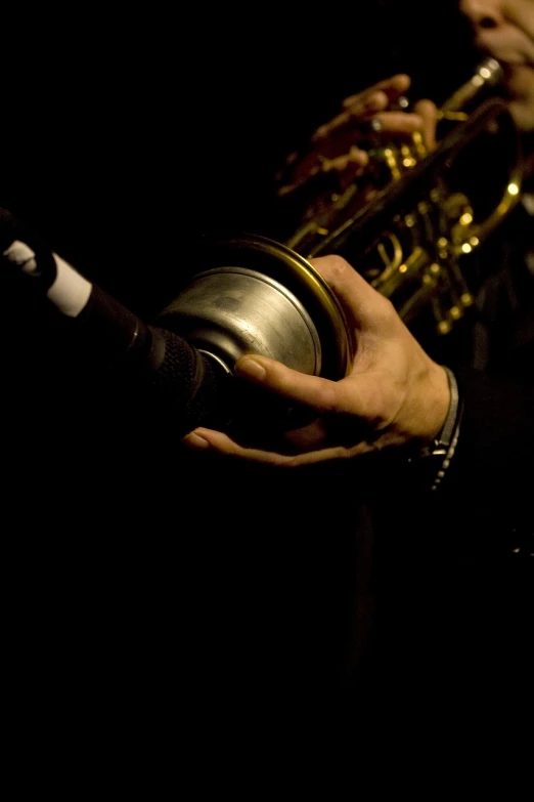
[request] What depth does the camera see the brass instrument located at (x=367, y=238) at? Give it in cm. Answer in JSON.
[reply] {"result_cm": 48.1}
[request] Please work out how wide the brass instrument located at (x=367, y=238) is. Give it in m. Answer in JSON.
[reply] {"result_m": 0.130}
